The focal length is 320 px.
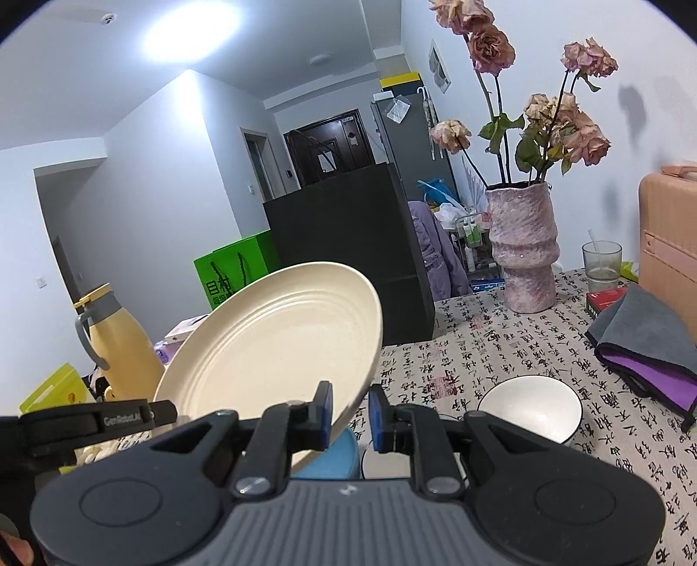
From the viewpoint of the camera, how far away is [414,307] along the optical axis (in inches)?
22.88

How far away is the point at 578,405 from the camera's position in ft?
0.875

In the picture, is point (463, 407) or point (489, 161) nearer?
point (463, 407)

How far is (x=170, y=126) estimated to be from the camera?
2.453m

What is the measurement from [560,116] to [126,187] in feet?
12.585

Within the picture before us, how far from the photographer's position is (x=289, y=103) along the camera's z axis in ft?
13.673

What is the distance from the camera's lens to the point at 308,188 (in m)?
0.551

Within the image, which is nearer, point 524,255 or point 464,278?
point 524,255

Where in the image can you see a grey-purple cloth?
(645,344)

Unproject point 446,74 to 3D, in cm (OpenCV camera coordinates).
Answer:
(65.3, -162.0, 166.9)

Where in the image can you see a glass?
(603, 266)

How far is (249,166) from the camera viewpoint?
3289 millimetres

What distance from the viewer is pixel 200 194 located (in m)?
2.728

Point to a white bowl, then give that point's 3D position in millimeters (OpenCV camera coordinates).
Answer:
[529, 409], at (212, 112, 327)

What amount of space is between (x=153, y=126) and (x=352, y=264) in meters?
3.319

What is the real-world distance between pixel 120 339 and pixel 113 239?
350.9 cm

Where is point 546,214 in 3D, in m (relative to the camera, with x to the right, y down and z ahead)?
(0.350, -0.178, 0.480)

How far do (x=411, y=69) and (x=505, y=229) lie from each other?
3.508 metres

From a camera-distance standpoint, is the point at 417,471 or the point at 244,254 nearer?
the point at 417,471

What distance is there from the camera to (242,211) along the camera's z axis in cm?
299.0

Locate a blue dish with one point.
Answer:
(333, 457)
